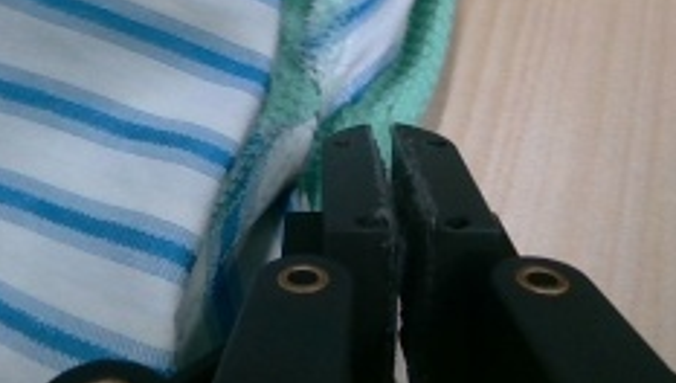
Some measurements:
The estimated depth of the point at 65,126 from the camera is 4.0 inches.
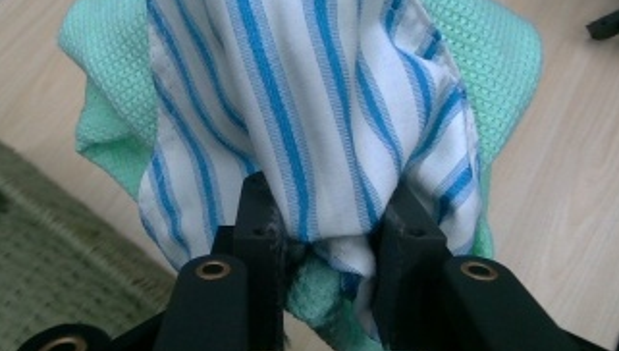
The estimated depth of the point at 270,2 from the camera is 3.0 inches.
